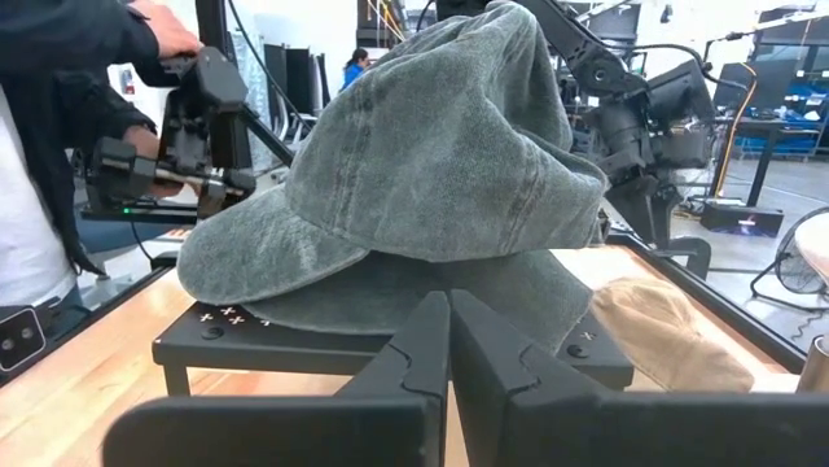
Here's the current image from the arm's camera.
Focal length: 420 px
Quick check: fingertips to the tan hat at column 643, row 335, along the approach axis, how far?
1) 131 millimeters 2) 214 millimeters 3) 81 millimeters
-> 2)
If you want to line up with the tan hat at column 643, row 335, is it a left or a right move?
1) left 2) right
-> 2)
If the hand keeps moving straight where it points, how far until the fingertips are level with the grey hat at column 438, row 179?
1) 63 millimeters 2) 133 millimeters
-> 1)
